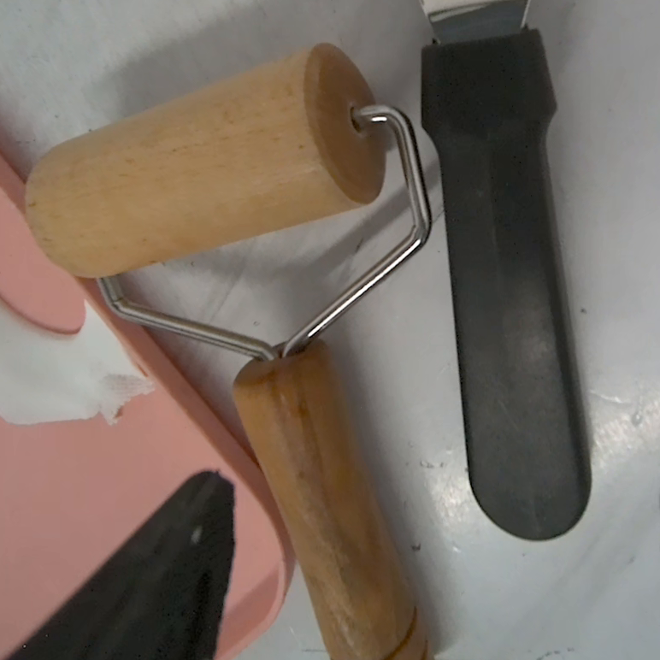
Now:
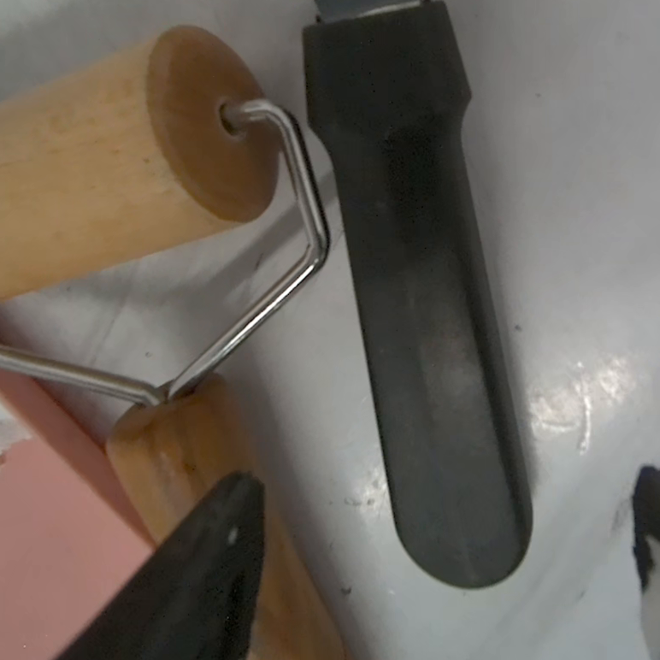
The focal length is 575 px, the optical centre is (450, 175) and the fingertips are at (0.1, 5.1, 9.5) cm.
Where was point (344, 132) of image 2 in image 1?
[453, 132]
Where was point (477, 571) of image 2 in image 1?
[541, 524]
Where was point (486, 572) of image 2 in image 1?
[550, 525]
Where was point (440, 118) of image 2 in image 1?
[532, 125]
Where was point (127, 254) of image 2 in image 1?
[268, 226]
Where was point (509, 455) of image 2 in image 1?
[574, 418]
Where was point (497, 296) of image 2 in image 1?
[568, 281]
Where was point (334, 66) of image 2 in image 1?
[447, 79]
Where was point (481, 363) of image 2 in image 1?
[556, 333]
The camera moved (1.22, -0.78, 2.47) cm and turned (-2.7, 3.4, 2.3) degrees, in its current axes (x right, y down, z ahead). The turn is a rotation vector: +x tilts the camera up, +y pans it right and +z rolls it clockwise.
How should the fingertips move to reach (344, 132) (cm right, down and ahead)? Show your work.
Same point in image 1: (453, 132)
Lens distortion: small
Without the rotation = (453, 132) rotated by (2.7, -3.4, -2.3) degrees = (416, 105)
Disparity in x = 416 - 344 = 72 px
Pixels from centre = 416 - 450 = -34 px
Depth = (focal length * move right - pixels from centre * move ahead) / disparity = (575 * 1.22 - (-34) * 2.47) / 72 = (701.5 - (-83.98)) / 72 = 785.48 / 72 = 10.9 cm
Right of the camera = (x - centre x) * depth / focal length = (344 - 450) * 10.9 / 575 = -2.0 cm
Down from the camera = (y - centre y) * depth / focal length = (132 - 175) * 10.9 / 575 = -0.8 cm
Offset = (right, down, depth) - fingertips = (-2.0, -0.8, 10.9) - (0.1, 5.1, 9.5) = (-2.1, -5.9, 1.4) cm
Is that point where the fingertips would close? no
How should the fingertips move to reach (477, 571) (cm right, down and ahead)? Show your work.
Same point in image 1: (541, 524)
Lens distortion: small
Without the rotation = (541, 524) rotated by (2.7, -3.4, -2.3) degrees = (517, 482)
Disparity in y = 482 - 571 = -89 px
Pixels from centre = 482 - 175 = 307 px
Depth = (focal length * move down - pixels from centre * move ahead) / disparity = (575 * (-0.78) - 307 * 2.47) / (-89) = (-448.5 - 758.29) / (-89) = -1206.79 / (-89) = 13.6 cm
Right of the camera ~ 0.7 cm
Down from the camera ~ 8.8 cm
Offset = (right, down, depth) - fingertips = (0.7, 8.8, 13.6) - (0.1, 5.1, 9.5) = (0.6, 3.7, 4.1) cm
Is that point where the fingertips would close? no
